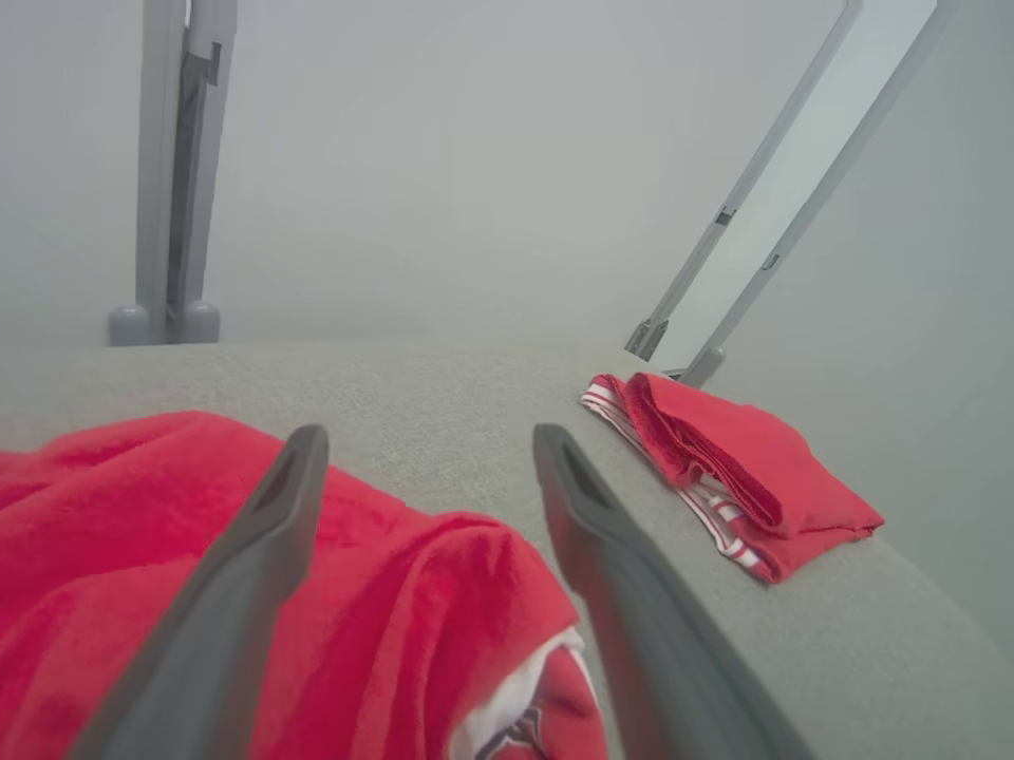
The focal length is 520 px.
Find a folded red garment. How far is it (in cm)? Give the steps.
Position in the image: (746, 455)
Opposite edges: (641, 372), (821, 554)
Span in pixels = √((821 - 641)² + (554 - 372)²) = 256 px
Actual span ≈ 16.7 cm
Depth = focal length · actual span / span in pixels = 520 · 16.7 / 256 = 33.9 cm
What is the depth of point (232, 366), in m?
0.31
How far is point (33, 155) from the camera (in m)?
0.42
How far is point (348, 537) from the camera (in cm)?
15.8
